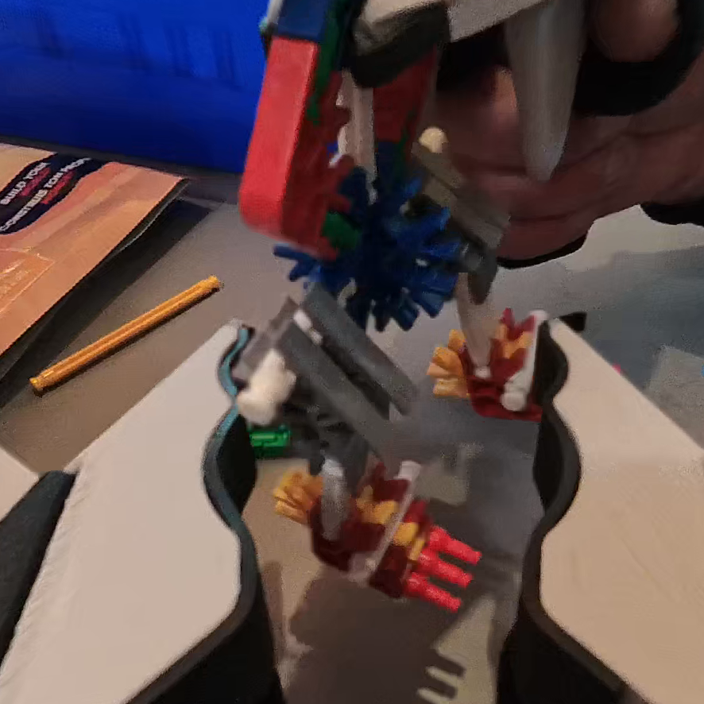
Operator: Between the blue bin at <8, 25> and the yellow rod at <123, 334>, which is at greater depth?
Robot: The blue bin.
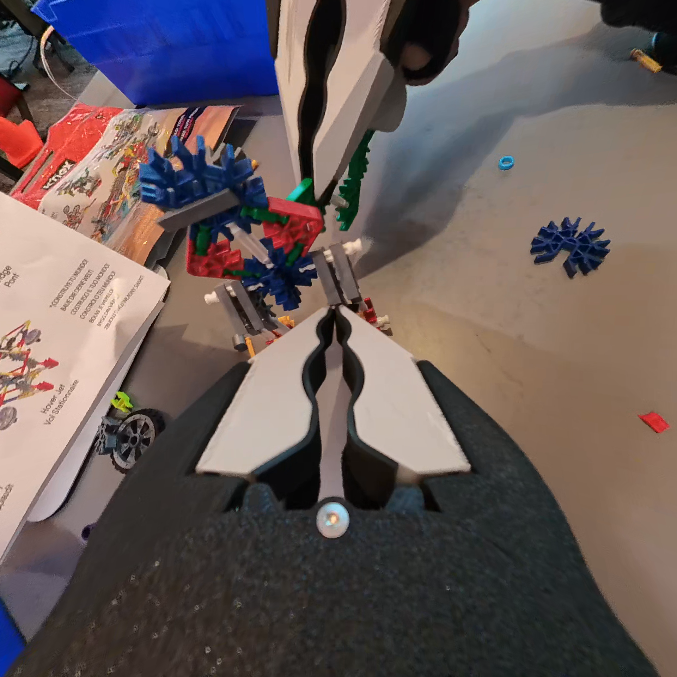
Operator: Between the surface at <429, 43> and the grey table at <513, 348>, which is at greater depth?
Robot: The grey table at <513, 348>.
